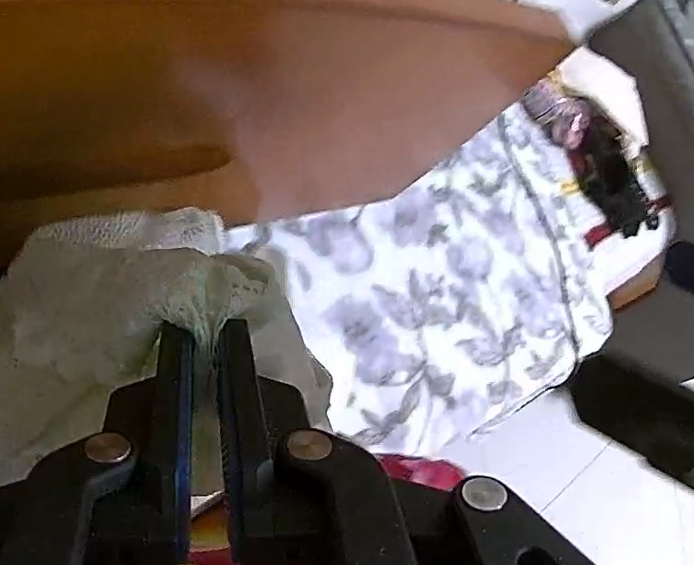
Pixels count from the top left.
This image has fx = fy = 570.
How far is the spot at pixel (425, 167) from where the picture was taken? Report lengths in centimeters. Around 29.5 cm.
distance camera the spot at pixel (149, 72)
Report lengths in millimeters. Around 122 mm.
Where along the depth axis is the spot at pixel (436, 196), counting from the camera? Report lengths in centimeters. Around 54.3 cm.
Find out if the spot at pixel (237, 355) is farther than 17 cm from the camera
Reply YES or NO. NO.
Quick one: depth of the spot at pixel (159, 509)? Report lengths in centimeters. Around 7.2 cm.
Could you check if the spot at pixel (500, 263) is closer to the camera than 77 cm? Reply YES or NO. YES.
